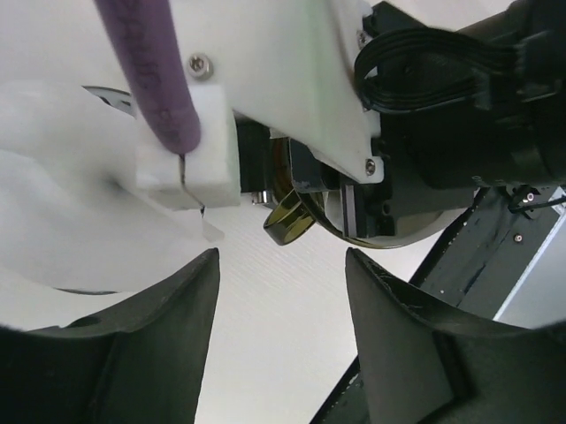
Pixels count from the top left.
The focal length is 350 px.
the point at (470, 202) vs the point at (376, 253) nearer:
The point at (470, 202)
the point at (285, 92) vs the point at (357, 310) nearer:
The point at (285, 92)
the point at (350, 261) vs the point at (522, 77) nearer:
The point at (522, 77)
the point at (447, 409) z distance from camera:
62 mm
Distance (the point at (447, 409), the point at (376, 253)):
355 mm
